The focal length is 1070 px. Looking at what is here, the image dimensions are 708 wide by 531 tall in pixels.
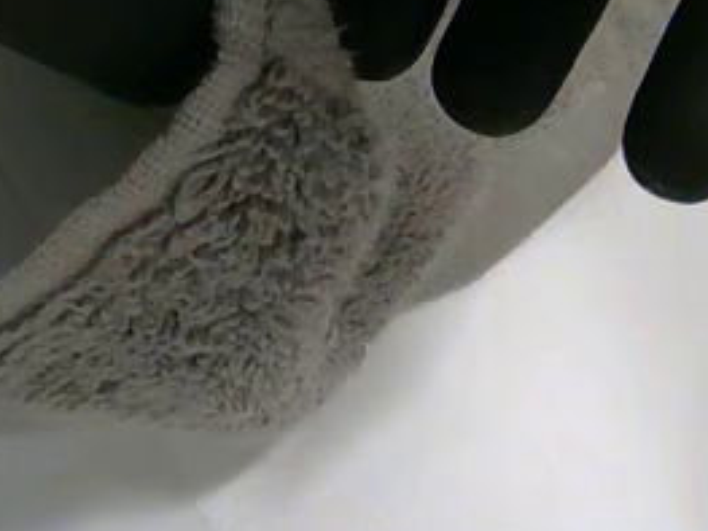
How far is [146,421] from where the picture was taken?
16.5 cm

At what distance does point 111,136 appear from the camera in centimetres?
18.8

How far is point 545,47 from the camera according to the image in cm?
13.1

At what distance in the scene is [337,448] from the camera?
192mm

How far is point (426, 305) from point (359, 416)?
37mm

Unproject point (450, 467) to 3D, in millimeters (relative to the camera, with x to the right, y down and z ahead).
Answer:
(19, 39, 210)

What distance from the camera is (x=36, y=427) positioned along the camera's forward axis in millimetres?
154

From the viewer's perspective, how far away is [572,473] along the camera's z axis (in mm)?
234

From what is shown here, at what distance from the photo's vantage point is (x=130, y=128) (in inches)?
7.58

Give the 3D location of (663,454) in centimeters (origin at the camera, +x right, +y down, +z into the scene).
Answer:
(7.5, 4.5, 26.3)

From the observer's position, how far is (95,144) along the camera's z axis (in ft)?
0.608

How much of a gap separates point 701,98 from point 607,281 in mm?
170

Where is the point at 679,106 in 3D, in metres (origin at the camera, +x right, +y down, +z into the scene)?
(0.037, -0.018, 0.118)

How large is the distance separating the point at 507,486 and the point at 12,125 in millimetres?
119

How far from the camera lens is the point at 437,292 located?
0.760 ft
